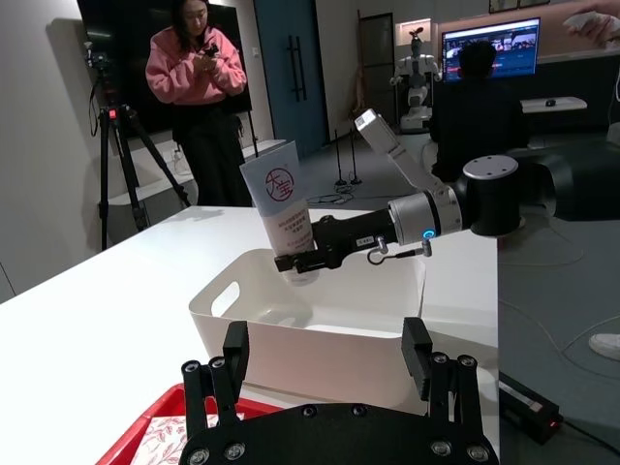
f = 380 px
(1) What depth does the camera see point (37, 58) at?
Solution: I'd say 208.0 centimeters.
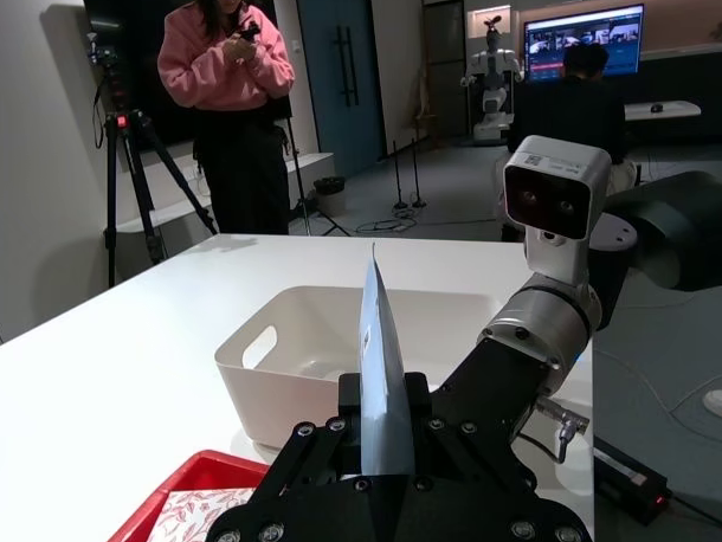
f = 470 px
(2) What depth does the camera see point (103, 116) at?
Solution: I'd say 237.7 centimeters.
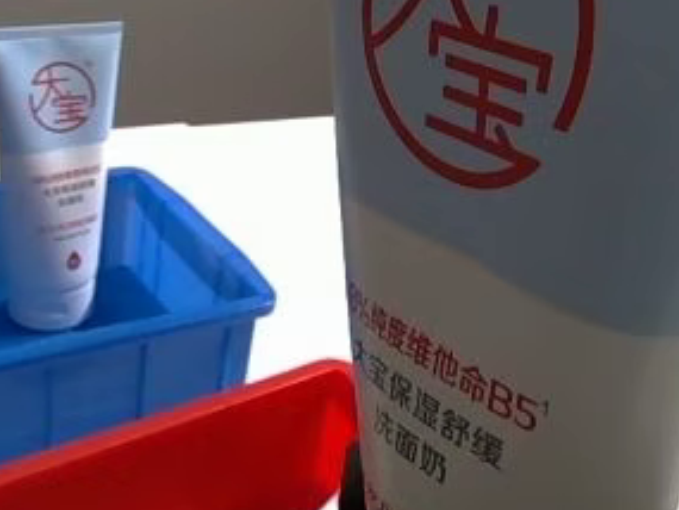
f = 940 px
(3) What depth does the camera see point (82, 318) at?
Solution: I'd say 57.3 centimeters.
